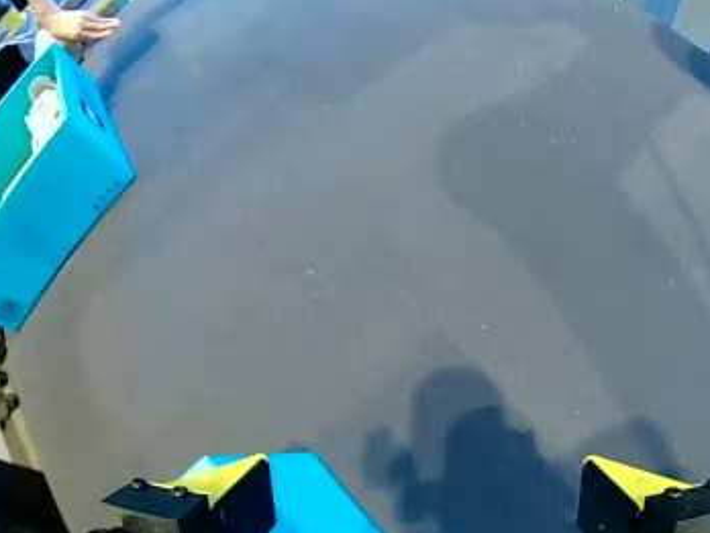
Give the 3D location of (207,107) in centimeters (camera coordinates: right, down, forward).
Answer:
(-20.0, -20.8, 51.9)

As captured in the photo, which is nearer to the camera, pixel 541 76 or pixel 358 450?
pixel 358 450

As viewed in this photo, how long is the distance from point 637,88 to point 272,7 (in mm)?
530

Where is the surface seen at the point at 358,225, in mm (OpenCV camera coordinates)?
(2, -37, 387)

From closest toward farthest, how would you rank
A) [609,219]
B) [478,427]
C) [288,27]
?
[478,427], [609,219], [288,27]

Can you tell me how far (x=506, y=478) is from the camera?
276 millimetres

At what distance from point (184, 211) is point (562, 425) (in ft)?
1.405

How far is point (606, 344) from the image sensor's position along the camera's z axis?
11.43 inches

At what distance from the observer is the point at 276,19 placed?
22.13 inches

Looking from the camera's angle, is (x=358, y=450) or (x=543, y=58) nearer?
(x=358, y=450)

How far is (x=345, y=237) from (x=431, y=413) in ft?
0.556

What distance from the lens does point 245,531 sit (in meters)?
0.091

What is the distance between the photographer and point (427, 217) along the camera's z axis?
14.65 inches

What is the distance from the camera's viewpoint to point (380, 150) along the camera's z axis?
41.3 cm

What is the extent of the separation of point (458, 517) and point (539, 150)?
32.8 cm

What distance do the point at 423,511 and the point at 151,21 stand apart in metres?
0.934

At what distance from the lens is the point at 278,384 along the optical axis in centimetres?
35.3

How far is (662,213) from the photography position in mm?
313

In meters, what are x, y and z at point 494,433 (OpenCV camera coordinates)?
(0.101, 0.124, 0.291)

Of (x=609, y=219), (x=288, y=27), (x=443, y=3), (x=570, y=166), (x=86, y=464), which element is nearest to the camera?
(x=609, y=219)

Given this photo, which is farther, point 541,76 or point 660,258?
point 541,76

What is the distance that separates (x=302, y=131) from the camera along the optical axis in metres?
0.451

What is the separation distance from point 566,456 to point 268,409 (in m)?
0.243
